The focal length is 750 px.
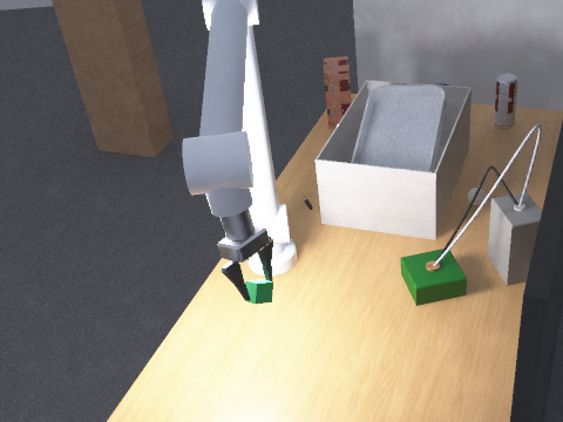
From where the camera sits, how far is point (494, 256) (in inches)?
58.85

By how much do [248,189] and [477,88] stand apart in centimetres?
139.6

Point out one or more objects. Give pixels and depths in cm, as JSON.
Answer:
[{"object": "block", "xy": [259, 291], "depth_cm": 112.8}, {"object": "can", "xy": [506, 101], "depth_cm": 188.6}, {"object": "box", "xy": [337, 88], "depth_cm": 196.9}, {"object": "tray", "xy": [401, 127], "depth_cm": 170.8}]

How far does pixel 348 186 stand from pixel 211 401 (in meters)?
0.555

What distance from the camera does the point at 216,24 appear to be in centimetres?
120.8

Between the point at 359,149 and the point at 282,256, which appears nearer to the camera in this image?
the point at 282,256

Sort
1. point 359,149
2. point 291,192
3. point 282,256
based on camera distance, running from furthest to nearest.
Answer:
point 291,192 → point 359,149 → point 282,256

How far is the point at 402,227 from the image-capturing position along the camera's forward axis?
161.5 cm

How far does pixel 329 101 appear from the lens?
1.992 meters

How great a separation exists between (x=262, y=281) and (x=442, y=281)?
440mm

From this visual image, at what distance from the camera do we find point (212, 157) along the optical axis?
1.019 metres

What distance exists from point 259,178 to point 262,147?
68 mm

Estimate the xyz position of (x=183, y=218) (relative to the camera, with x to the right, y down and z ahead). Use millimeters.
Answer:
(-381, 30, 2924)

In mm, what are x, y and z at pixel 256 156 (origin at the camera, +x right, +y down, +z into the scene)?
(-48, -103, 1421)

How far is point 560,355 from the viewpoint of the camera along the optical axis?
2.137m

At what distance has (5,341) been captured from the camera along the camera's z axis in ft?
8.112

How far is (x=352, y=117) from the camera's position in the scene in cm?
179.4
